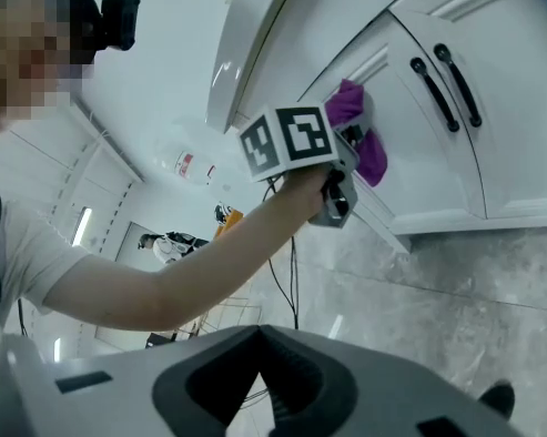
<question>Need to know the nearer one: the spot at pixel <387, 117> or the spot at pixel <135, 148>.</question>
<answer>the spot at pixel <387, 117></answer>
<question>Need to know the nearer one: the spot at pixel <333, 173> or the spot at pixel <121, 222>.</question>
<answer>the spot at pixel <333, 173></answer>
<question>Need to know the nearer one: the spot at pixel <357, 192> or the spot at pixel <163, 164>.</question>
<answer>the spot at pixel <357, 192></answer>
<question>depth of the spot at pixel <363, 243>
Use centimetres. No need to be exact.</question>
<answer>81cm</answer>
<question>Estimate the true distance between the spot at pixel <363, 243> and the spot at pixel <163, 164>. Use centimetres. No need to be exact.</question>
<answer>155cm</answer>
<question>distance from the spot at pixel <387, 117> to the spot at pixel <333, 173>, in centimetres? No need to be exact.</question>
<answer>15cm</answer>
